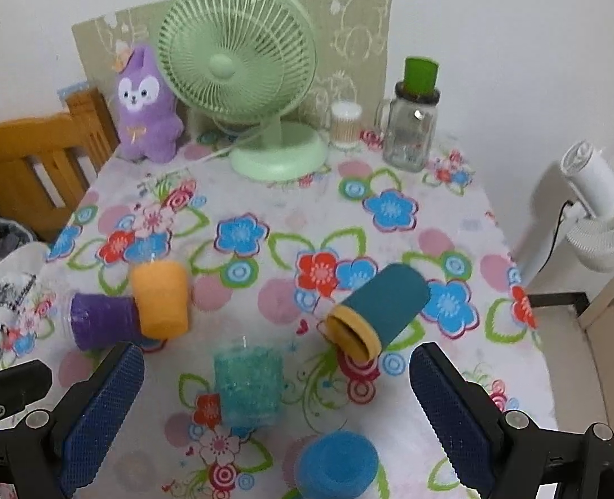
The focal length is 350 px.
point x=343, y=66 range from camera	567 mm
sensor-to-point x=548, y=248 distance	703 mm
depth of point x=485, y=360	346 mm
depth at point x=547, y=193	756 mm
point x=226, y=302 range from camera	402 mm
farther from viewpoint point x=248, y=330 vs point x=388, y=202	Point x=388, y=202
